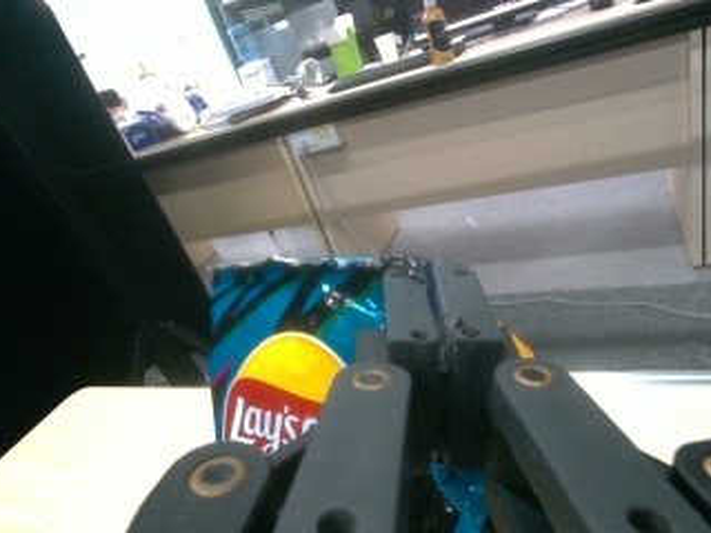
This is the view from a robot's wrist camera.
Find the distance between the point at [112, 78] and the point at [143, 249]. Give it in m.
Around 1.42 m
Checking: how far is the point at [92, 45] from the point at [67, 143]? Give it in m.
Around 1.36 m
Tell me how far into the scene the point at [92, 45] sits, measured from the camera. Give it in m.
Around 2.32 m
How far is the point at [587, 318] from the point at [689, 425]? Give it in m.
Around 1.16 m
As seen in the photo, which lies farther from the camera: the point at [689, 425] or the point at [67, 143]?
The point at [67, 143]
